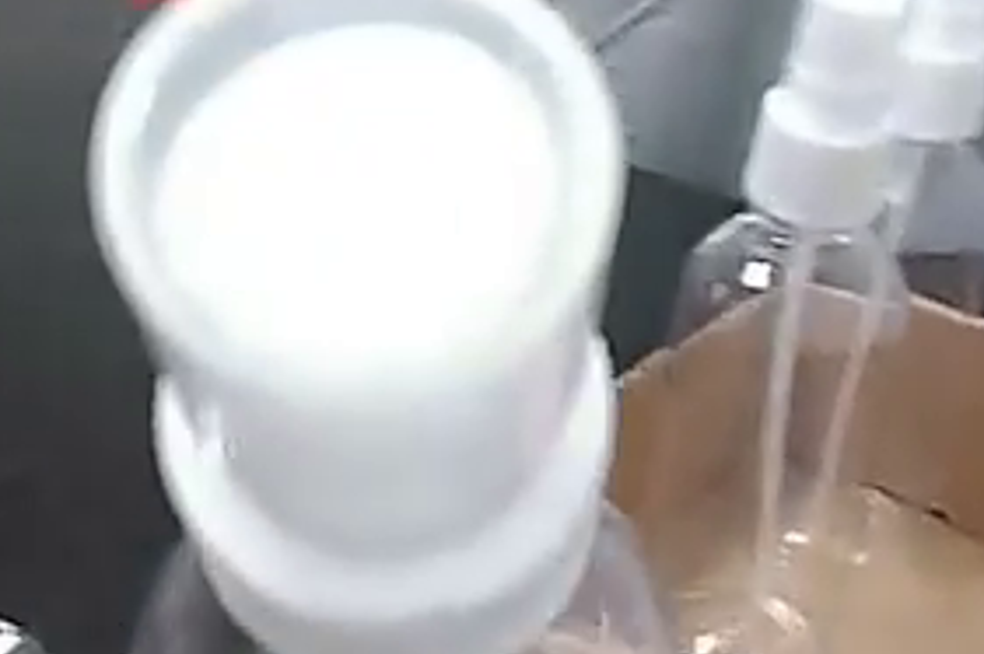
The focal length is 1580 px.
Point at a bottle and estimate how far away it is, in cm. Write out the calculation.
Pixel: (803, 250)
Opposite edges: (681, 294), (895, 333)
Span in pixels = √((895 - 681)² + (333 - 294)²) = 218 px
Actual span ≈ 3.9 cm
Depth = focal length × actual span / span in pixels = 1580 × 3.9 / 218 = 28.3 cm
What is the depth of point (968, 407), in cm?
35.3
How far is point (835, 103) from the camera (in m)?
0.260
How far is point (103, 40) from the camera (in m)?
0.607
